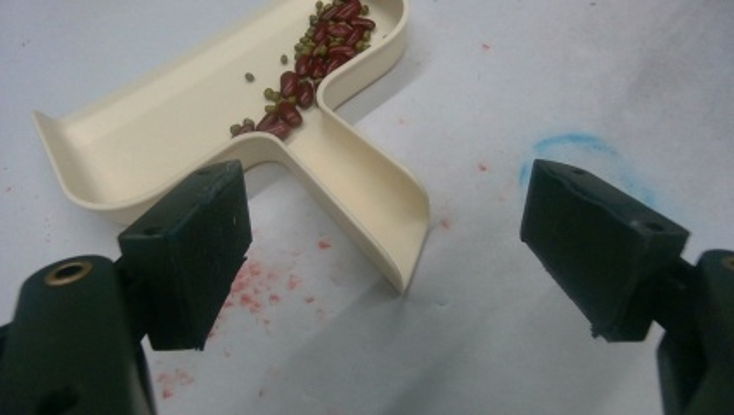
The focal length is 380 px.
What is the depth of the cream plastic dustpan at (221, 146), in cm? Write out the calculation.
Actual size ≈ 15.1 cm
Opposite edges: (45, 146), (371, 146)
Size in pixels = 371 - 45 = 326 px
Distance from the camera = focal length × actual size / size in pixels = 380 × 15.1 / 326 = 17.6 cm
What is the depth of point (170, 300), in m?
0.071
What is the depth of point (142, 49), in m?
0.224
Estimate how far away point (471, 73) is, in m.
0.176
